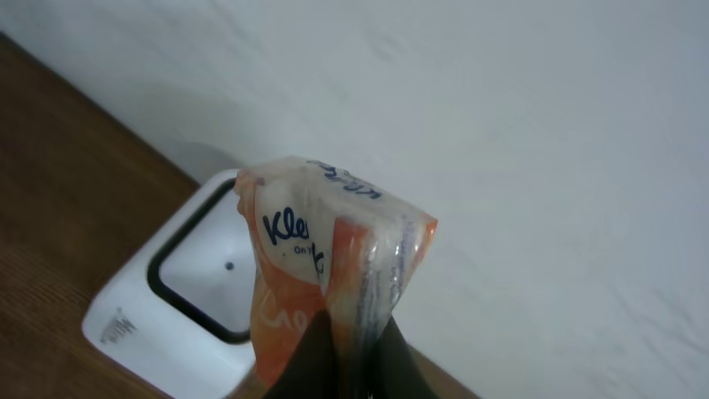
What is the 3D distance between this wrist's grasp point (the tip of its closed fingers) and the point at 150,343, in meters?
0.150

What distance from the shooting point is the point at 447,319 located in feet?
1.038

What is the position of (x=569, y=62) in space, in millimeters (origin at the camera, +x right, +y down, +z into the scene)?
(109, -68, 178)

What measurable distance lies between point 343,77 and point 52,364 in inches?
9.32

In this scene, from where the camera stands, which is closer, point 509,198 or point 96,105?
point 509,198

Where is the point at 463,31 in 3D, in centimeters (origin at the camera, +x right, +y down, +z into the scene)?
(5.8, -8.6, 18.4)

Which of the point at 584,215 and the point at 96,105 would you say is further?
the point at 96,105

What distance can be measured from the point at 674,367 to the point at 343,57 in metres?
0.327

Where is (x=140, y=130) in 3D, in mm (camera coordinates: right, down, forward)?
(-179, -58, 302)

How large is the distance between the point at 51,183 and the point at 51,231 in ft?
0.123

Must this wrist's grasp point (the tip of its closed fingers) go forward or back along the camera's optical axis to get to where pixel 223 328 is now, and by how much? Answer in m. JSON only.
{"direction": "forward", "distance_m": 0.109}

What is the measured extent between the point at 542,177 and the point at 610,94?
0.056 metres

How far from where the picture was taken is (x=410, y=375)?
0.061m

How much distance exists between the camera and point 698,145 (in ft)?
0.594

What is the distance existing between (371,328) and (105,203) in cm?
26.5

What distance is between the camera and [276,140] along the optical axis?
0.860ft

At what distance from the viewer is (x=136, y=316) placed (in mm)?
189

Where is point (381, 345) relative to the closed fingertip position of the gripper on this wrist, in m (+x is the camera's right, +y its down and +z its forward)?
(0.006, -0.005, -0.021)

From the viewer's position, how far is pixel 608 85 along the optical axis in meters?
0.178

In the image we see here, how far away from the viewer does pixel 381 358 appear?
69mm

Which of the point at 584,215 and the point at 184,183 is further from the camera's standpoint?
the point at 184,183

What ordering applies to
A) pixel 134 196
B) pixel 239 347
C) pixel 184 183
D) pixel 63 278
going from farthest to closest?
pixel 184 183
pixel 134 196
pixel 63 278
pixel 239 347

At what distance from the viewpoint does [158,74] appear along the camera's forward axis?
10.31 inches

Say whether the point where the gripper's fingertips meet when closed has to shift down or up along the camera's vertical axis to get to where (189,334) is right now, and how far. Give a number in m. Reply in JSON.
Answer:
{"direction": "down", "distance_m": 0.039}

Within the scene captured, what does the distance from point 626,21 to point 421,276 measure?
208mm

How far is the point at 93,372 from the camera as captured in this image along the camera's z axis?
0.211 meters

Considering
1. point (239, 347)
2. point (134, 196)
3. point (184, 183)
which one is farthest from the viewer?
point (184, 183)
